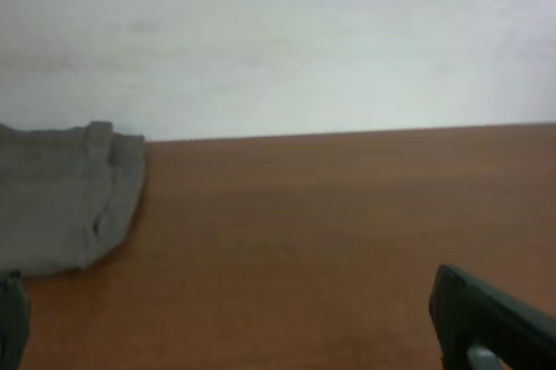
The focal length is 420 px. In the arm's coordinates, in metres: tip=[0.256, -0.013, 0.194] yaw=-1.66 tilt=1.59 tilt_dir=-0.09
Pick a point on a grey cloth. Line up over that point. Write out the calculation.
Grey cloth: at (10, 199)
Going straight down, the gripper lands: below the picture
Offset right in the picture ≈ -0.244 m
Offset up in the picture ≈ 0.317 m
Picture right, in the arm's axes = (cos(yaw), sin(yaw)) = (cos(-1.66), sin(-1.66)) = (-0.089, -0.996)
Picture up, in the arm's axes = (-sin(yaw), cos(yaw)) = (0.996, -0.089)
Move = offset right × picture right + offset up × picture up = -0.244 × (-0.089, -0.996) + 0.317 × (0.996, -0.089) = (0.337, 0.215) m
Goal = tip + move = (0.256, -0.013) + (0.337, 0.215) = (0.593, 0.202) m
Length of the move = √(0.337² + 0.215²) = 0.400 m
Already lined up (within 0.02 m)? 0.400 ≥ 0.02, so no
